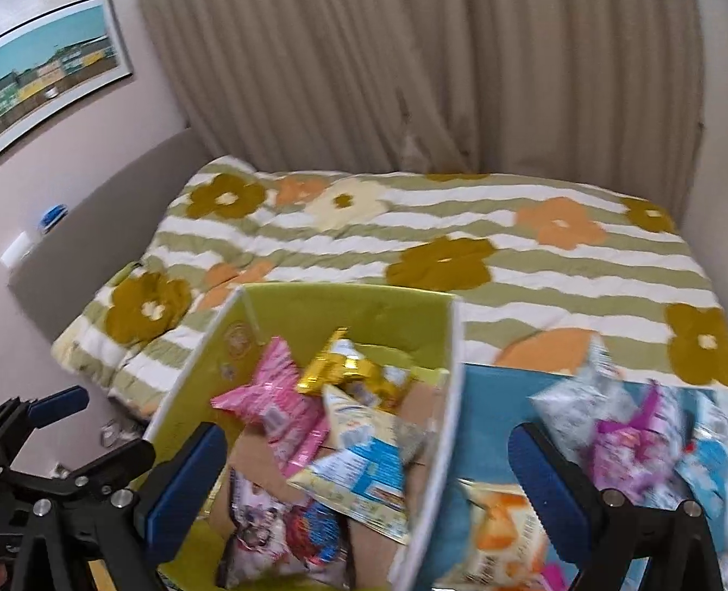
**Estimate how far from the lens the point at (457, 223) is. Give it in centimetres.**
About 91cm from the camera.

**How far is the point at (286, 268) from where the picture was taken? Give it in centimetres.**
Roughly 91cm.

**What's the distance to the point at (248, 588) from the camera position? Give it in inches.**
7in or so.

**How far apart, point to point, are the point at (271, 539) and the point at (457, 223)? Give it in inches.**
Close to 34in.

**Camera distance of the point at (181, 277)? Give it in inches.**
Around 35in.

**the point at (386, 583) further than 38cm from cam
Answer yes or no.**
No.

